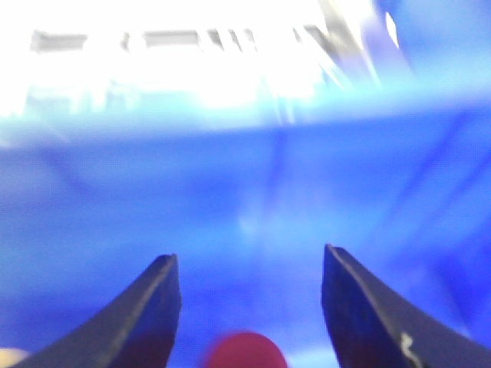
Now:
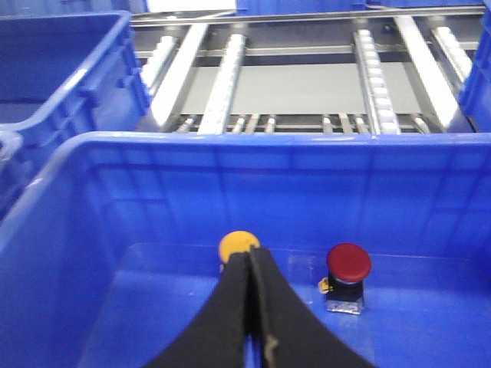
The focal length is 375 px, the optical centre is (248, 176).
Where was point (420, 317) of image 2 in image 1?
out of view
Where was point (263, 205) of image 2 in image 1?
[52, 277]
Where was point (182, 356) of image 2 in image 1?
on the gripper
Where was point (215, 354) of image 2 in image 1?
on the gripper
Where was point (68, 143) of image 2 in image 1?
out of view
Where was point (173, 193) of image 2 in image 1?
out of view
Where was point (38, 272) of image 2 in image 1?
out of view
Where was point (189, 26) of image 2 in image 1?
out of view
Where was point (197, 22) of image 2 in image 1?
out of view
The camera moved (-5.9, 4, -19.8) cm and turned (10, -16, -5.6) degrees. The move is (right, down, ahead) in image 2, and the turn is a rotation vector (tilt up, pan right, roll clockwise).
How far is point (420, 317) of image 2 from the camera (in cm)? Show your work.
Same point in image 1: out of view, so can't triangulate
Depth by eye ≈ 35.8 cm
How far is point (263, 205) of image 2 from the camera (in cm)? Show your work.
Same point in image 1: (52, 277)
Lens distortion: small
Corrected for the turn = (52, 277) rotated by (-10, 16, 5.6) degrees = (153, 323)
Shift in y = 323 − 205 = 118 px
Pixels from centre = 323 − 176 = 147 px
Depth = (focal length × move down − pixels from centre × move ahead) / shift = (375 × 4 − 147 × (-19.8)) / 118 = (1500 − (-2910.6)) / 118 = 4410.6 / 118 = 37.4 cm
